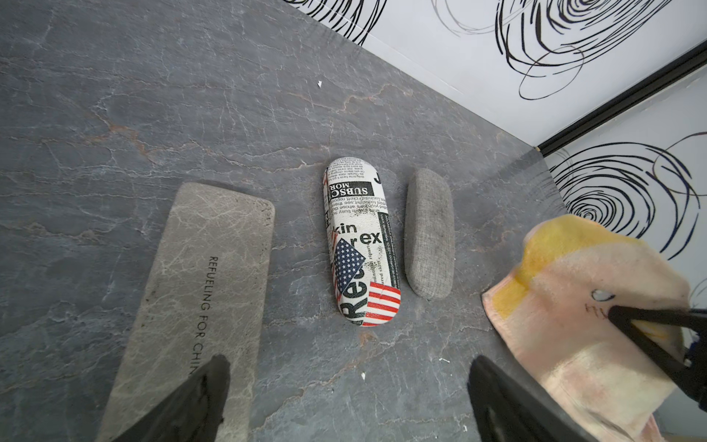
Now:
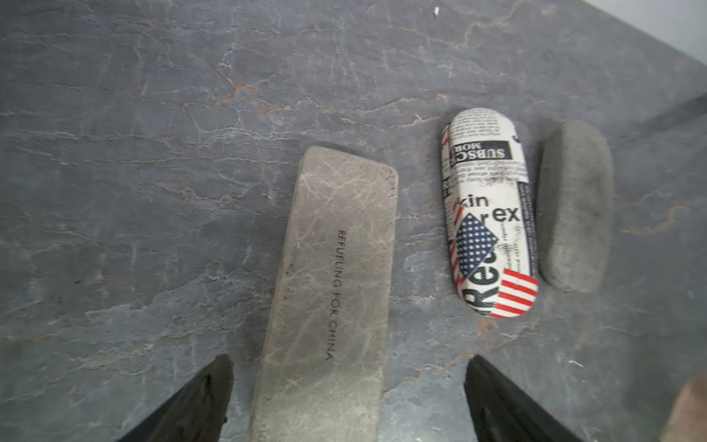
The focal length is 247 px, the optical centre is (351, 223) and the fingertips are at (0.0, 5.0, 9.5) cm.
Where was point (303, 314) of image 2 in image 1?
[163, 340]
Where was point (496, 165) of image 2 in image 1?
[361, 200]
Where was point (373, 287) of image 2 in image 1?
[245, 307]
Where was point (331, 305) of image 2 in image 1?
[197, 328]
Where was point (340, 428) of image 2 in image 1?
out of view
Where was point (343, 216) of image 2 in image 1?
[215, 244]
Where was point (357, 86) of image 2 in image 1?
[246, 135]
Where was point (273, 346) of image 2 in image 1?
[122, 378]
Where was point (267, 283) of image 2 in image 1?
[131, 319]
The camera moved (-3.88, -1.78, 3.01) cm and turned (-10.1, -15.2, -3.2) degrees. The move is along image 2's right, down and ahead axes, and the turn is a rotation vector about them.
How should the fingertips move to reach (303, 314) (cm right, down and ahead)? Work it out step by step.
Same point in image 1: (163, 340)
Lens distortion: small
With the camera's turn undone = (163, 340) rotated by (10.1, 15.2, 3.2) degrees = (254, 271)
Parallax in x = 254 - 303 = -49 px
Pixels from centre = 254 - 351 = -97 px
Depth = (focal length × move right - pixels from centre × move ahead) / parallax = (247 × (-3.88) - (-97) × 3.01) / (-49) = (-958.36 - (-291.97)) / (-49) = -666.39 / (-49) = 13.6 cm
Right of the camera ≈ -2.6 cm
Down from the camera ≈ 4.7 cm
From the fingertips = (right, down, depth) - fingertips = (-2.6, 4.7, 13.6) - (0.0, 5.0, 9.5) = (-2.6, -0.3, 4.1) cm
Between the fingers? no
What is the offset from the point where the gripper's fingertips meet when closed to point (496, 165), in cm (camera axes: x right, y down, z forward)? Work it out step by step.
Same point in image 1: (361, 200)
Lens distortion: small
With the camera's turn undone = (361, 200) rotated by (10.1, 15.2, 3.2) degrees = (433, 155)
Parallax in x = 433 - 496 = -63 px
Pixels from centre = 433 - 351 = 82 px
Depth = (focal length × move right - pixels from centre × move ahead) / parallax = (247 × (-3.88) - 82 × 3.01) / (-63) = (-958.36 - 246.82) / (-63) = -1205.18 / (-63) = 19.1 cm
Right of the camera ≈ 11.3 cm
Down from the camera ≈ -4.2 cm
From the fingertips = (right, down, depth) - fingertips = (11.3, -4.2, 19.1) - (0.0, 5.0, 9.5) = (11.3, -9.2, 9.6) cm
Between the fingers? no
